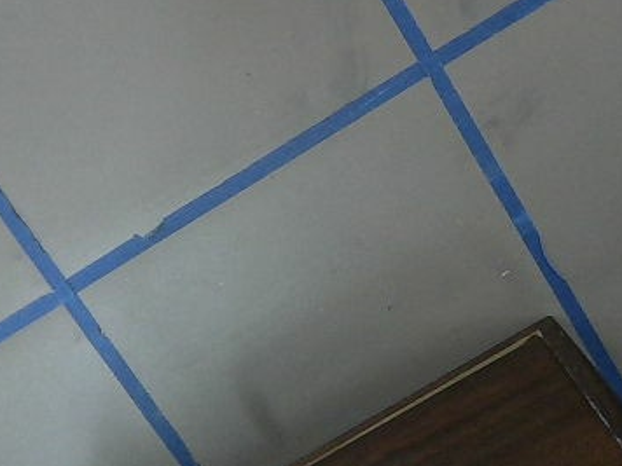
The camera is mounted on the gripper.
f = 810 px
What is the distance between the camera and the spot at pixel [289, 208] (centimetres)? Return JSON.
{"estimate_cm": 46.3}
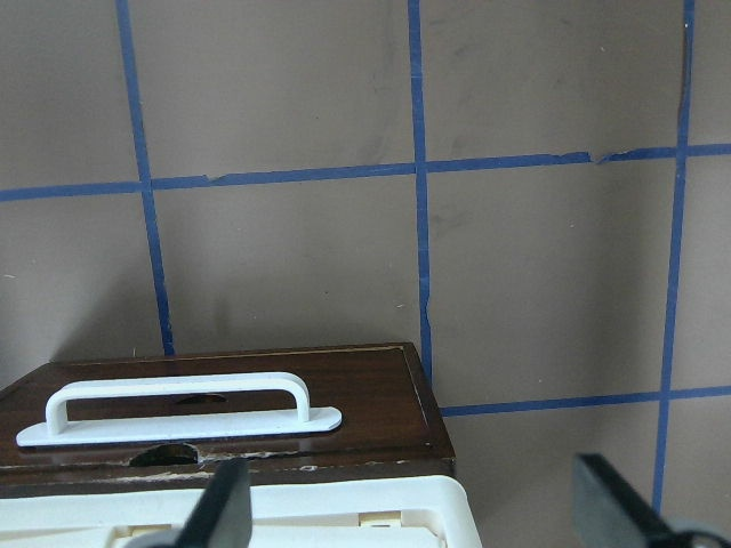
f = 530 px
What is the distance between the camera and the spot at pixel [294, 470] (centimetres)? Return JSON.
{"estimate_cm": 29.8}
